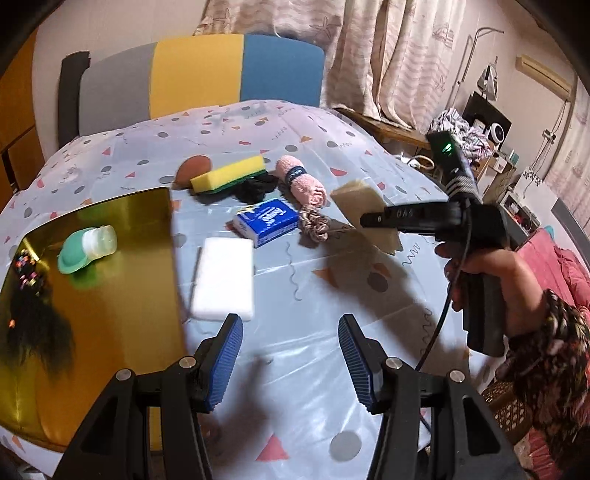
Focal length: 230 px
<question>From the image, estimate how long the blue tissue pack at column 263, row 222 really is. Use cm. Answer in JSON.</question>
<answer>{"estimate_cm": 7.7}</answer>
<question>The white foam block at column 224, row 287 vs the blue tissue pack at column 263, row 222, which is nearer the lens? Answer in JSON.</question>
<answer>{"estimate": "white foam block"}</answer>
